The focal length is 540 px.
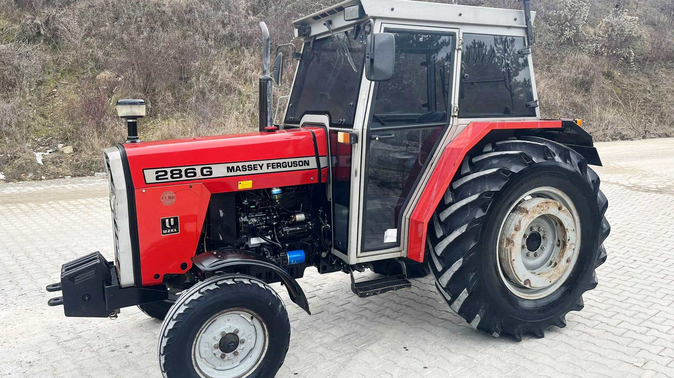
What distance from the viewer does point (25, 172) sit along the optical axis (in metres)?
10.5

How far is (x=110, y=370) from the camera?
3.48m

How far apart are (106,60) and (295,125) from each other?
11559 mm

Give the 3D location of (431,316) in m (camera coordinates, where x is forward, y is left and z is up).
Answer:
(4.27, -0.75, -1.01)

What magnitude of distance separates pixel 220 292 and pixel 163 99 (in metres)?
11.4

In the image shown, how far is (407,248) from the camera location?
3.72m

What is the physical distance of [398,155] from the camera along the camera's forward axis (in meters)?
3.69

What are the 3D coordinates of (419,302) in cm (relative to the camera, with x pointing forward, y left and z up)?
(456, -70, -97)

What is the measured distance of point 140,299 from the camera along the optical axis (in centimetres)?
335

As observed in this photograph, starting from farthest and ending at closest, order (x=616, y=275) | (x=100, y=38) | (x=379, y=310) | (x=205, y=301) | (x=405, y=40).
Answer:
(x=100, y=38) → (x=616, y=275) → (x=379, y=310) → (x=405, y=40) → (x=205, y=301)

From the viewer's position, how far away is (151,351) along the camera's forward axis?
3.73 m

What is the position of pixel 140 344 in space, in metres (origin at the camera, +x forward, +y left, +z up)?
(3.85, 1.42, -1.12)

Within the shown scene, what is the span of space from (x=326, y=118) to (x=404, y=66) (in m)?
0.64

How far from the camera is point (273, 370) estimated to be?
3.18 m

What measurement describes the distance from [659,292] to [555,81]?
1572 centimetres

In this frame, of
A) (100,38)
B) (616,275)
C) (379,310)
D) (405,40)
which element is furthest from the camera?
(100,38)

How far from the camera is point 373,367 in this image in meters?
3.46

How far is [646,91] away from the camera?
20134mm

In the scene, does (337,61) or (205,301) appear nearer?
(205,301)

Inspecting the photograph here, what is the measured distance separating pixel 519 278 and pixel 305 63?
229 centimetres

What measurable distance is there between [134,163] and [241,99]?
11.4 m

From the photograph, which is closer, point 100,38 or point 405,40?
point 405,40

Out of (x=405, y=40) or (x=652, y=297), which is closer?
(x=405, y=40)
